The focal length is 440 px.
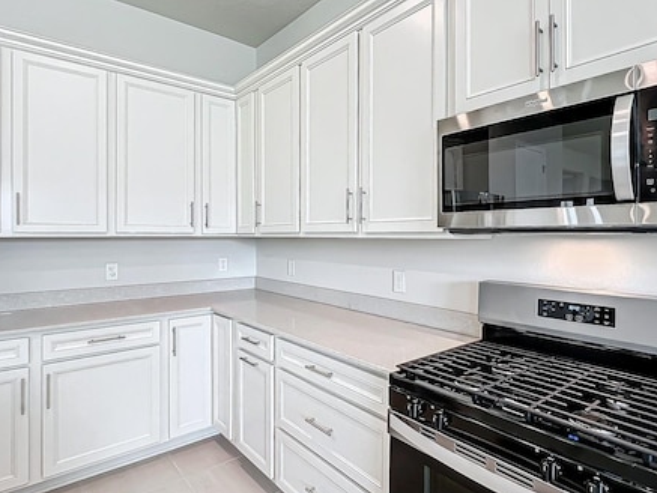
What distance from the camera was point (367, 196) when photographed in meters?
2.03

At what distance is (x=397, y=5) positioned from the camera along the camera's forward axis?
72.0 inches

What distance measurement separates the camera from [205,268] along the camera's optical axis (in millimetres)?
3423

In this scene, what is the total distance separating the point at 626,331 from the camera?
1.31 m

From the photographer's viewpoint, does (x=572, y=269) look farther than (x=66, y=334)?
No

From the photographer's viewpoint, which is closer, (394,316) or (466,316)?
(466,316)

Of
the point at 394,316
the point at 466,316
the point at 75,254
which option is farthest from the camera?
the point at 75,254

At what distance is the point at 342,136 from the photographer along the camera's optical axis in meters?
2.18

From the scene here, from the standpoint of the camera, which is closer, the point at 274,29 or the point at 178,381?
the point at 178,381

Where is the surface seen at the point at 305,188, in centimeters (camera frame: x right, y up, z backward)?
(-12, 33, -246)

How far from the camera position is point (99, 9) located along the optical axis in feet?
9.67

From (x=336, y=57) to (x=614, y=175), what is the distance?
152cm

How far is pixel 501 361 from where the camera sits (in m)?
1.46

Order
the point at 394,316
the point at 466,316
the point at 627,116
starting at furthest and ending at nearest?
the point at 394,316, the point at 466,316, the point at 627,116

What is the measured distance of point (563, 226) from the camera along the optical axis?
1231mm

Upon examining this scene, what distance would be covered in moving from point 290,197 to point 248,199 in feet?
1.85

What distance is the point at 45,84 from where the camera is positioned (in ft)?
8.14

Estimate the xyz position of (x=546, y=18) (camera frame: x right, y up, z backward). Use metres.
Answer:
(0.67, 0.70, -1.29)

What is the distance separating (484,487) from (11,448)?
2.22 meters

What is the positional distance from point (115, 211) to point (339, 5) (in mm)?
1912

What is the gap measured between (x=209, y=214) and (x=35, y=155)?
40.2 inches

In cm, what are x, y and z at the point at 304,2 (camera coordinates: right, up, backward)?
(-15, 166, -296)

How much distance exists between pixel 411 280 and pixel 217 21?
2431mm
